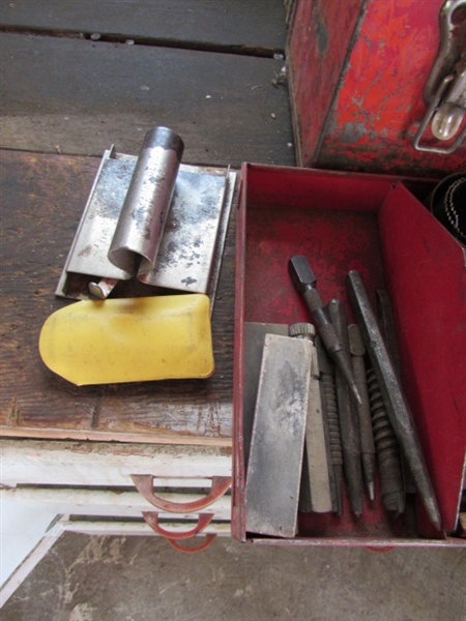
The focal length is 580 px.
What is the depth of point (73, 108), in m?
0.500
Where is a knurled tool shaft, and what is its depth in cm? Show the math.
Pixel: (392, 396)
Endpoints: (349, 272), (438, 529)
Size in the image = √((438 - 349)² + (529 - 272)²) = 272 px
Real size ≈ 18.0 cm
Distance = focal length · real size / size in the image = 580 · 18.0 / 272 = 38.4 cm
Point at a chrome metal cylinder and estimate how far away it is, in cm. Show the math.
Pixel: (147, 203)
Endpoints: (127, 277), (167, 128)
Size in the image = √((167 - 127)² + (277 - 128)²) = 154 px
Real size ≈ 10.1 cm
Distance = focal length · real size / size in the image = 580 · 10.1 / 154 = 38.0 cm
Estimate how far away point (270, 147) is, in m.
0.500
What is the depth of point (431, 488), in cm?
36.6
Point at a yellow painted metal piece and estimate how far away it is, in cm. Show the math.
Pixel: (130, 339)
Endpoints: (39, 346), (209, 335)
Size in the image = √((209 - 39)² + (346 - 335)²) = 170 px
Real size ≈ 10.9 cm
Distance = focal length · real size / size in the image = 580 · 10.9 / 170 = 37.2 cm
